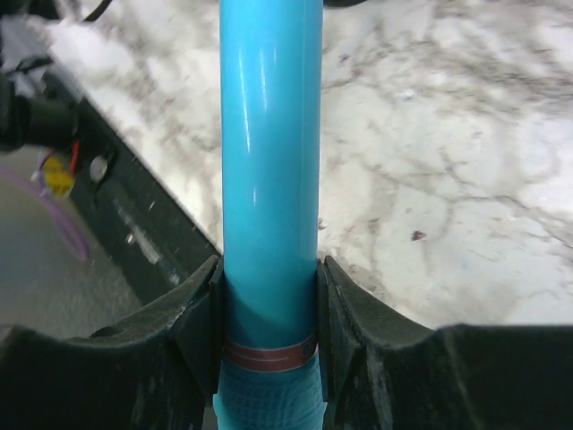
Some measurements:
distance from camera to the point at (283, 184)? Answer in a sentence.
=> In camera coordinates, the point at (283, 184) has a depth of 11.0 centimeters.
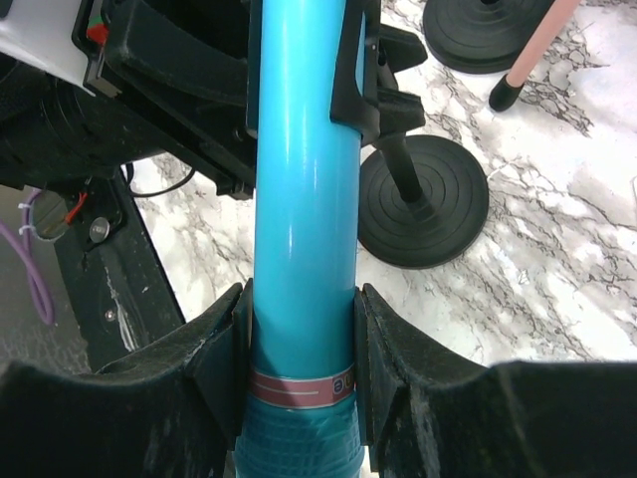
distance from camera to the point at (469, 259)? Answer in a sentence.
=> In camera coordinates, the point at (469, 259) has a depth of 30.2 centimeters.
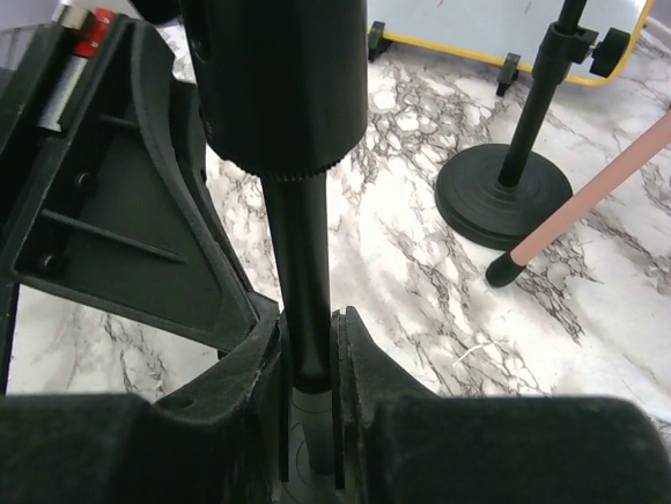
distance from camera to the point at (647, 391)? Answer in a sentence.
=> In camera coordinates, the point at (647, 391) has a depth of 28.2 centimeters.
